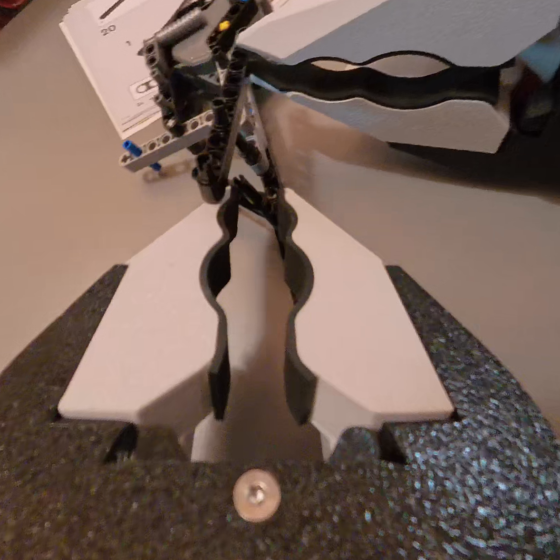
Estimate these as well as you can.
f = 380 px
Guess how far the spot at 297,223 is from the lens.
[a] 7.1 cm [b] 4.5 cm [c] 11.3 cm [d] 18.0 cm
c
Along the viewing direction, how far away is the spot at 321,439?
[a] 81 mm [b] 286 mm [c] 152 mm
c
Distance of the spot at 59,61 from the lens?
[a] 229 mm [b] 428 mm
a
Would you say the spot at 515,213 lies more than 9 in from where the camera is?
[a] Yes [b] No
b
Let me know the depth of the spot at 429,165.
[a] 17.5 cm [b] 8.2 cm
a
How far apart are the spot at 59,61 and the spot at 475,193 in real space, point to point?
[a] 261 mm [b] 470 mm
a
